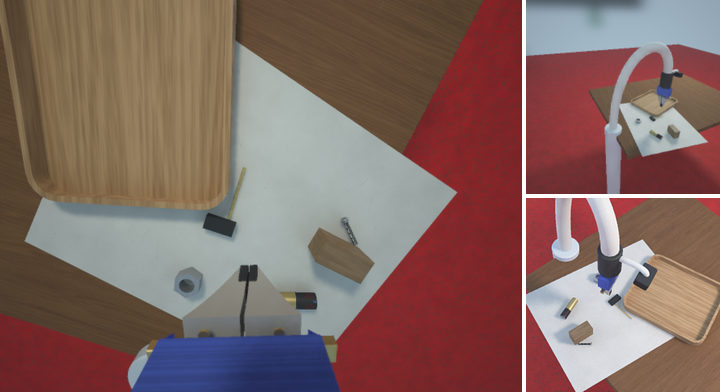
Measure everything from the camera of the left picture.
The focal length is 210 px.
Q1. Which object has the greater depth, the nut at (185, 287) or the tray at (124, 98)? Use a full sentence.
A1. Seen from the camera, of the nut at (185, 287) and the tray at (124, 98) the further one is the nut.

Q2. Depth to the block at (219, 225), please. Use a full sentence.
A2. In this image, the depth of the block at (219, 225) is roughly 26.6 cm.

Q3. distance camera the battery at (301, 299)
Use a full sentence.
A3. The distance between the lens and the battery at (301, 299) is 27.9 cm.

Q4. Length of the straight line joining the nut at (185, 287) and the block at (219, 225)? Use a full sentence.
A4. The estimated distance from the block at (219, 225) to the nut at (185, 287) is 10.3 cm.

